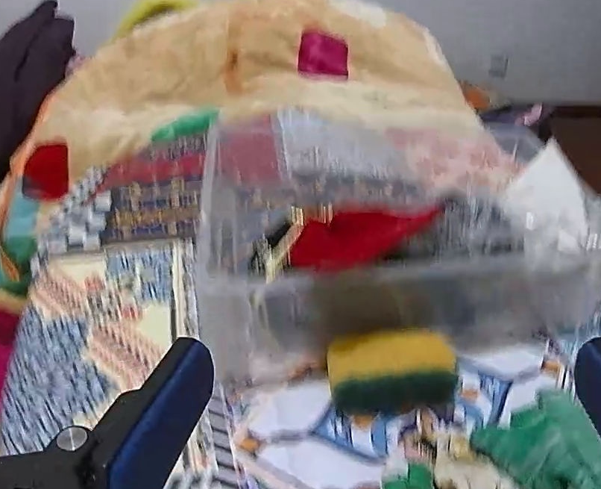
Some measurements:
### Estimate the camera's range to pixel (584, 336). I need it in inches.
Measured from the camera, pixel (584, 336) is 10.4 inches away.

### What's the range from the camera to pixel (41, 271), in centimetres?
In camera coordinates, pixel (41, 271) has a depth of 30.3 centimetres.

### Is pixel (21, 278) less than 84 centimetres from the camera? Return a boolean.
true

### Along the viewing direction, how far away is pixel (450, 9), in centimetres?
The depth of pixel (450, 9) is 145.6 centimetres.

